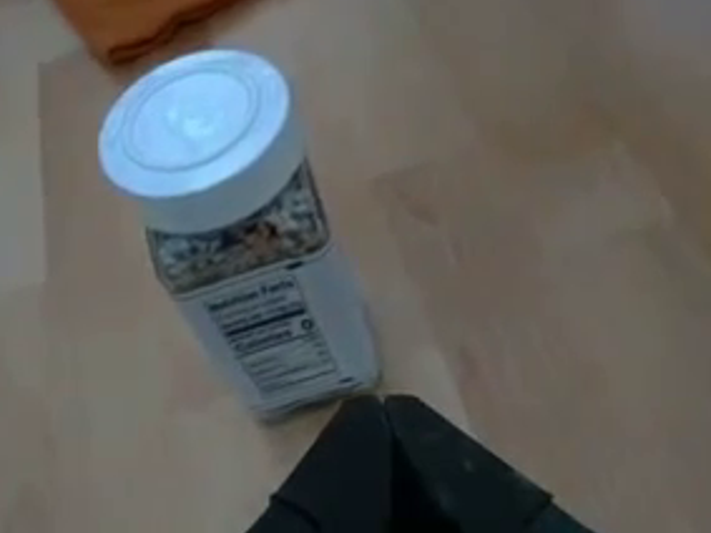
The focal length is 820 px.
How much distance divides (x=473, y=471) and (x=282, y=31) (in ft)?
1.033

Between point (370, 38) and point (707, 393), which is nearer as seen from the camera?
point (707, 393)

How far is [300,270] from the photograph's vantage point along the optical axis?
0.195 meters

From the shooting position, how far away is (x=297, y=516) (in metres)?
0.070

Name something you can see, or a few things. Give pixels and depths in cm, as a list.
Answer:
- jar (237, 240): 18.4 cm

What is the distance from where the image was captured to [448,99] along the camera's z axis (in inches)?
12.62

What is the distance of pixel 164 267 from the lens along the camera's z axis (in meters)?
0.189

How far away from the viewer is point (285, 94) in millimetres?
178

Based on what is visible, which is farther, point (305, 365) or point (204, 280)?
point (305, 365)

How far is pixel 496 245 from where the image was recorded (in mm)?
276

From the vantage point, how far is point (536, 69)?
0.320 metres

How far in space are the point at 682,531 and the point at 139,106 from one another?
173 mm

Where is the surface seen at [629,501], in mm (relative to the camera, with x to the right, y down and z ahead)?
(73, 63, 220)

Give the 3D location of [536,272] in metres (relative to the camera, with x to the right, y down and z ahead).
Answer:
(0.058, 0.002, 0.267)

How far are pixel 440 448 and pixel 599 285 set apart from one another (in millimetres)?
186

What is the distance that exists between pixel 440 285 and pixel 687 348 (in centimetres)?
7.6

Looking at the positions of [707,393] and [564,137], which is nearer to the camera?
[707,393]

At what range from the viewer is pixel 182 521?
0.787ft
